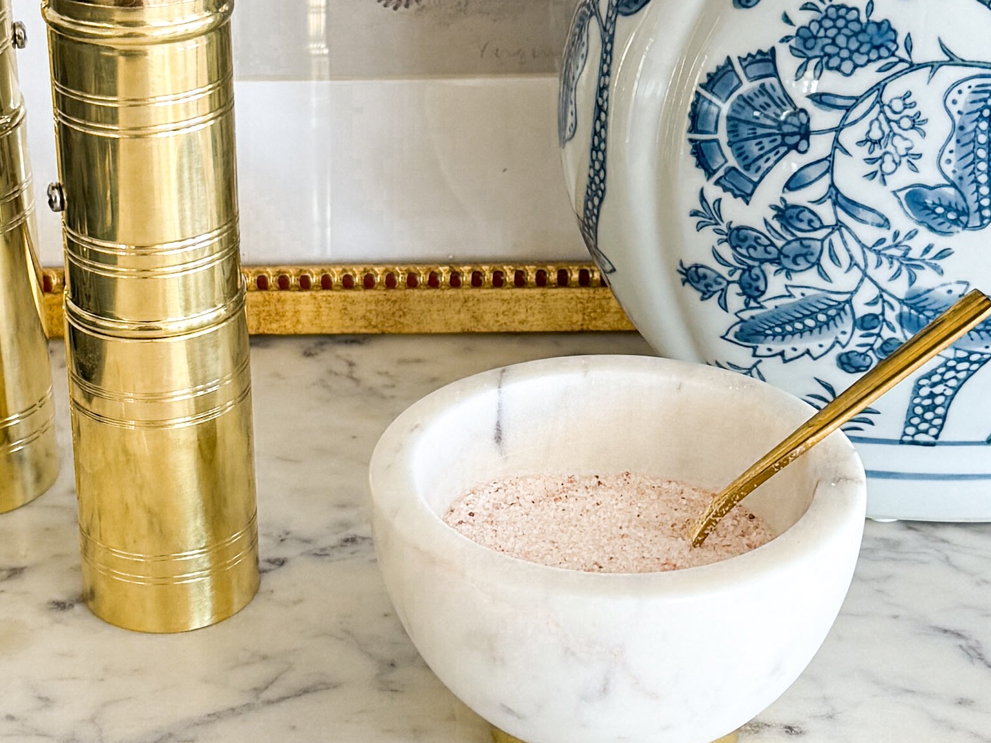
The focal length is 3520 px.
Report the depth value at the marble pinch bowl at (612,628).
67.9cm

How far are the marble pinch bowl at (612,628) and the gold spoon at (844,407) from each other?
8.5cm

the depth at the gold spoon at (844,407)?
73.6cm

